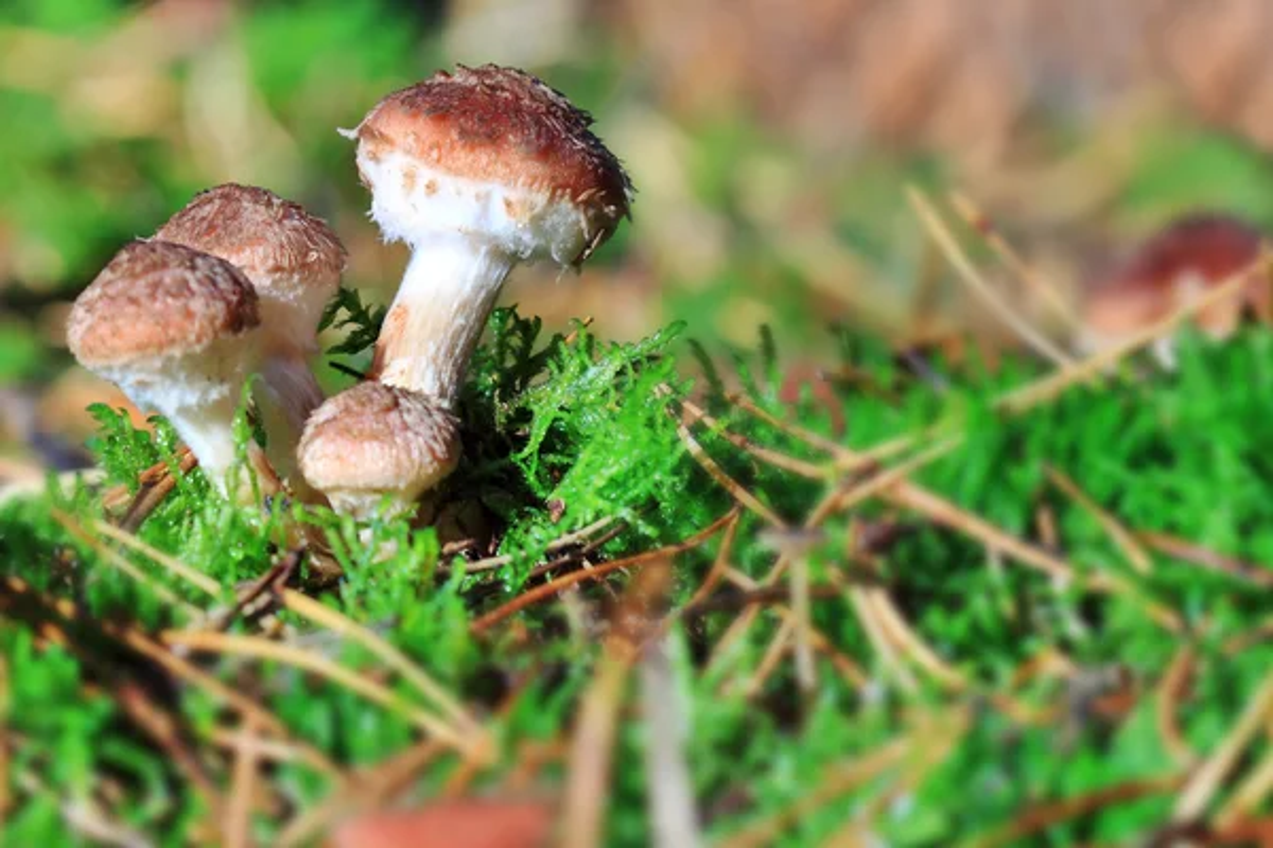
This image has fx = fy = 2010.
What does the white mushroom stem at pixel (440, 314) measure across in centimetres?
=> 1.4 centimeters
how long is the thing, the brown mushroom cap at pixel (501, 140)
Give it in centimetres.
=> 3.9 centimeters
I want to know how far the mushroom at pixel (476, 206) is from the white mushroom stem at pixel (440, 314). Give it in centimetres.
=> 2.2 centimeters
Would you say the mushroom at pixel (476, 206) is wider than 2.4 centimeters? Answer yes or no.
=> yes
